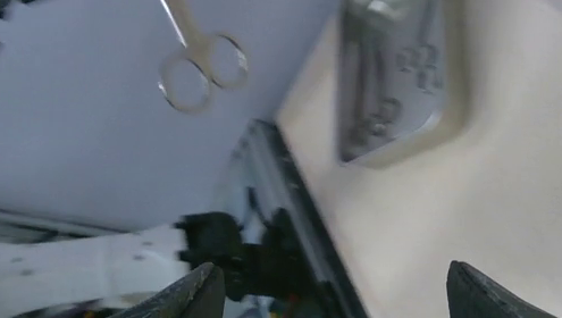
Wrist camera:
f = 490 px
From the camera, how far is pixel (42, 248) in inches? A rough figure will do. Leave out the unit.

20

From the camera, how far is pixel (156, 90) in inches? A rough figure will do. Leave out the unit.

31

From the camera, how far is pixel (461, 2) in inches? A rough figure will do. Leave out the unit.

19

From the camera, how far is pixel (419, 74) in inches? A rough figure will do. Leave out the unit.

20

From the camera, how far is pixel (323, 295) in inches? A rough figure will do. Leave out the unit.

22

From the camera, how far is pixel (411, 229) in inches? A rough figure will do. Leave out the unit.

18

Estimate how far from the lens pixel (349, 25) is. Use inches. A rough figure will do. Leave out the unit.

24

